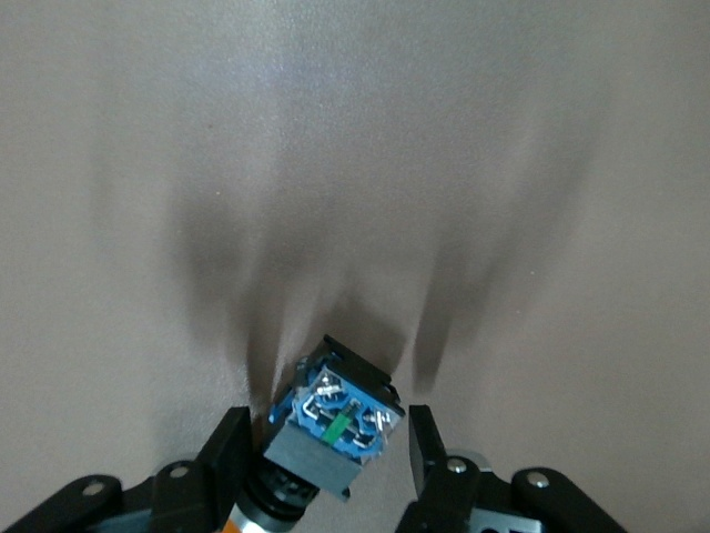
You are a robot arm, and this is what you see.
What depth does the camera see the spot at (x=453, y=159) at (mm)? around 151 millimetres
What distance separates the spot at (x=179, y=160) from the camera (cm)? around 14.4 centimetres
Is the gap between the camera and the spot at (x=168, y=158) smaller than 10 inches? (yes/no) yes
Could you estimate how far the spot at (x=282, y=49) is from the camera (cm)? around 13.8 centimetres
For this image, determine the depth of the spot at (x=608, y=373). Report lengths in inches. around 6.9 inches
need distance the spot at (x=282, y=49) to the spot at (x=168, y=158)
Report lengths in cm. around 5.2 centimetres
